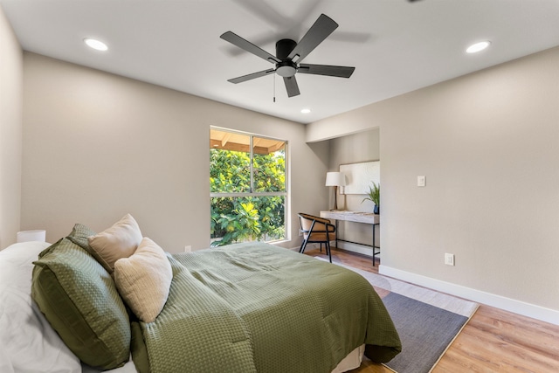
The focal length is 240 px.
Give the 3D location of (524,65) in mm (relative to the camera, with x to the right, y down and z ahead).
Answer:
(2314, -1139, 2248)

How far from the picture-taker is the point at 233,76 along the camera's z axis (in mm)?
2621

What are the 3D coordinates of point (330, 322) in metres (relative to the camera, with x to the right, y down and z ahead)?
(0.29, 0.77, 1.34)

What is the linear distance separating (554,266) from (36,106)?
193 inches

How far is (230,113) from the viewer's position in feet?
11.6

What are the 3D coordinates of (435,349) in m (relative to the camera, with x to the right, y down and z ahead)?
(1.16, 1.21, 1.77)

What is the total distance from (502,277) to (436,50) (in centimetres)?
229

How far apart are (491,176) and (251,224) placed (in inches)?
122

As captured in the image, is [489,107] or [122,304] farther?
[489,107]

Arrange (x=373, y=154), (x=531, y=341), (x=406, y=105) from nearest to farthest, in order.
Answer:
(x=531, y=341) → (x=406, y=105) → (x=373, y=154)

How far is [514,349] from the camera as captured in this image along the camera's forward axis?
178cm

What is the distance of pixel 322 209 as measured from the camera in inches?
190

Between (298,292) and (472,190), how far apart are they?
238cm

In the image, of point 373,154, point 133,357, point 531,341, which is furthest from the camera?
point 373,154

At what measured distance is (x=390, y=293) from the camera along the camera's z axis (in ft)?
8.82

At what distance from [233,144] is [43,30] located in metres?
2.26

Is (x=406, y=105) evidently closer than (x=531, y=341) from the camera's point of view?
No

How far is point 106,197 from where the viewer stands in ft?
8.28

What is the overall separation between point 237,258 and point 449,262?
2.43 m

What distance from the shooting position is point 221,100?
3355 mm

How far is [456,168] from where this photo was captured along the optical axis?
268 cm

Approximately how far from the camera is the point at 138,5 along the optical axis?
1.63 m

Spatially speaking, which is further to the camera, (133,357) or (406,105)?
(406,105)
